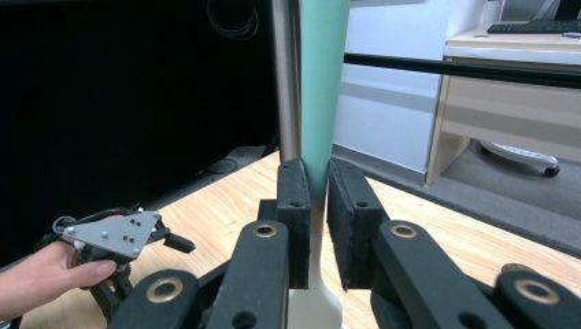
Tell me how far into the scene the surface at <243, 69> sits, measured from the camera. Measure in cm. 168.1
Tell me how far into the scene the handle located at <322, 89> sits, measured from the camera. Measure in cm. 8.5
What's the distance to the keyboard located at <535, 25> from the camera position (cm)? 126.5
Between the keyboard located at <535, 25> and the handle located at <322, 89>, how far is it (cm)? 167.2
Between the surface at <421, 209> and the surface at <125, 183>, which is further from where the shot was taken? surface at <125, 183>
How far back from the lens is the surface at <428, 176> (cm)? 158.9
